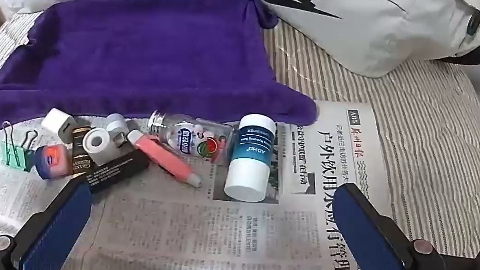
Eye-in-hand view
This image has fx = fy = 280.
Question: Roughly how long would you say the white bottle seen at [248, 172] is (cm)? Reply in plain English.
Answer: That's around 8.0 cm.

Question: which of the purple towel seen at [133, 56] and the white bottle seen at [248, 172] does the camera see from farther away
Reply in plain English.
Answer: The purple towel is deeper.

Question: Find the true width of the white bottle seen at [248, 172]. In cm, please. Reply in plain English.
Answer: Around 3.4 cm, I'd say.

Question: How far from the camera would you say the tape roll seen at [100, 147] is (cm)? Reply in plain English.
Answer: Maybe 24.5 cm.

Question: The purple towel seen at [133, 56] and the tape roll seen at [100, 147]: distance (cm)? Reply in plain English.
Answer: Best guess: 15.4 cm.

